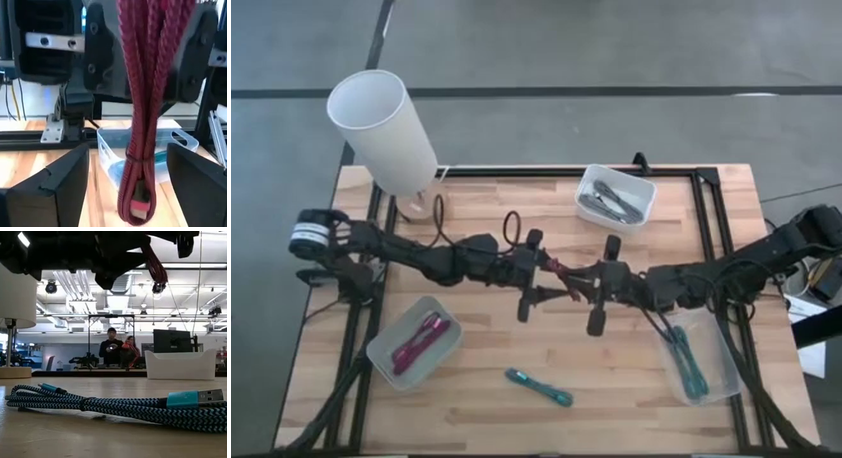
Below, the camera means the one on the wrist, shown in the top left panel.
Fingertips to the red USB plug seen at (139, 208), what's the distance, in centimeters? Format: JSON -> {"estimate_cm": 3.1}
